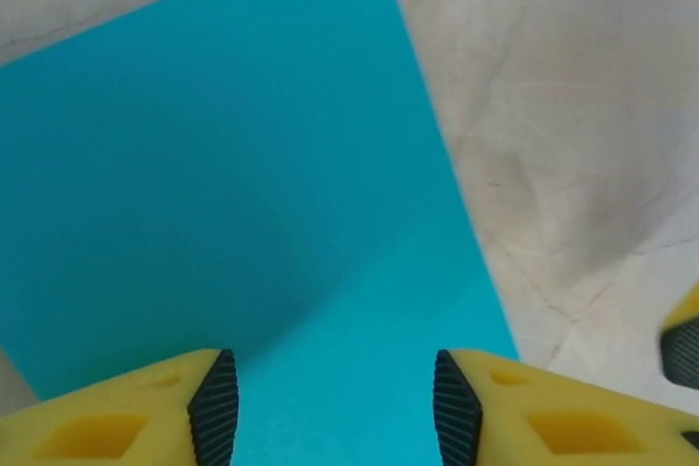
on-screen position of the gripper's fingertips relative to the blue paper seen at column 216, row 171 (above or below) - below
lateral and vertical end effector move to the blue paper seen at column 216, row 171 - 2.1 centimetres left, then 2.8 centimetres up
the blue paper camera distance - 10.0 centimetres
